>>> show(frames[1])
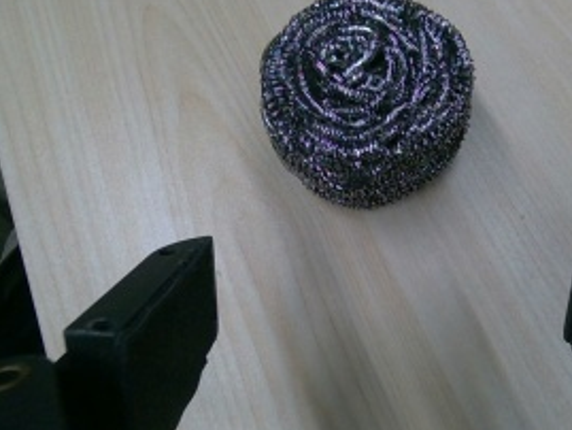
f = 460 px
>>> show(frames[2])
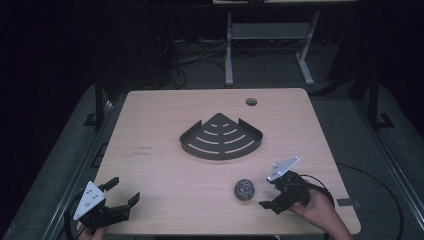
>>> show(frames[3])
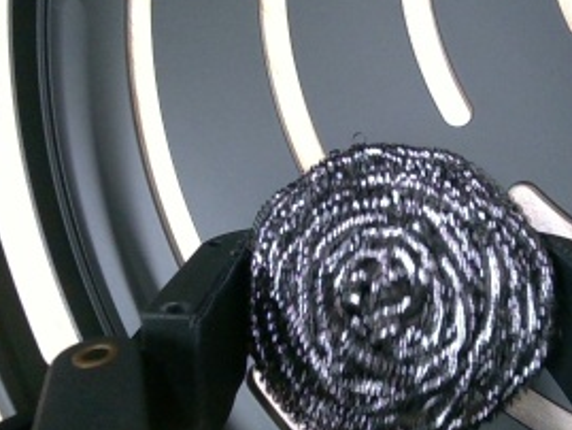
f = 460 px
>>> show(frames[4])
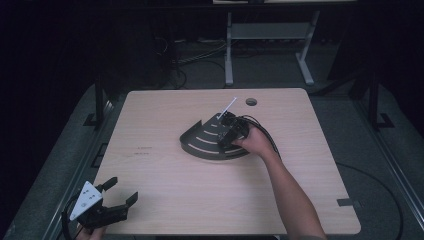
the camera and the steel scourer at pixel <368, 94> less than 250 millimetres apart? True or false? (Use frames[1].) True.
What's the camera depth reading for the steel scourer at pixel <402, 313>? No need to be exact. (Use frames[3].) 63 millimetres.
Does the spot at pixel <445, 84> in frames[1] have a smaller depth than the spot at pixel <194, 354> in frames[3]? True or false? False.
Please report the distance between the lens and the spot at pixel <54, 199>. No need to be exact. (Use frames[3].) 141 millimetres.
